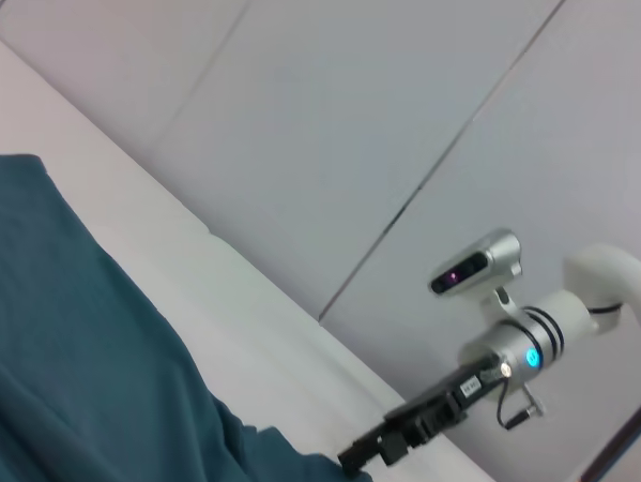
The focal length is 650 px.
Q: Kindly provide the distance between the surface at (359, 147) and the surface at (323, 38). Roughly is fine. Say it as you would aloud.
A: Seventeen centimetres.
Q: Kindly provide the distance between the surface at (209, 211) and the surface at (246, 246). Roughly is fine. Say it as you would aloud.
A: Eight centimetres.
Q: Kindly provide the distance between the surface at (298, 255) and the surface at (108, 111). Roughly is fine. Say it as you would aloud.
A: Forty centimetres.
